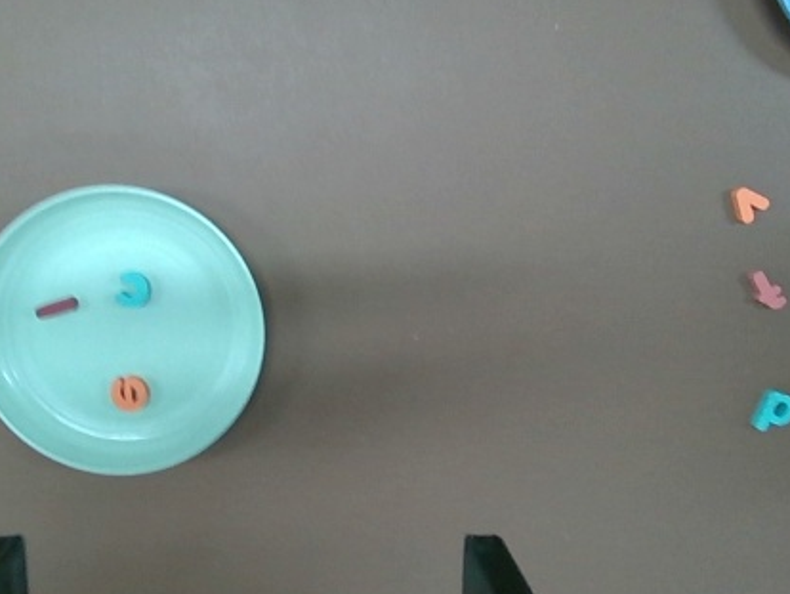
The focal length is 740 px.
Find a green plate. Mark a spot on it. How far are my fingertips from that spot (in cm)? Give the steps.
Where the fingertips would meet: at (247, 551), depth ~ 16.4 cm
Green plate: at (83, 245), depth ~ 50.5 cm
Forward = object depth - fingertip depth = 50.5 - 16.4 = 34.1 cm
Right of the fingertips ~ -13.4 cm
Down from the fingertips ~ -8.0 cm
Total distance = sqrt(forward**2 + right**2 + down**2) = sqrt(34.1**2 + (-13.4)**2 + (-8.0)**2) = 37.5 cm
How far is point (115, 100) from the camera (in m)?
0.497
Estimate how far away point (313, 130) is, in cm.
50.6
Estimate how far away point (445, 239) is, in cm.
52.2
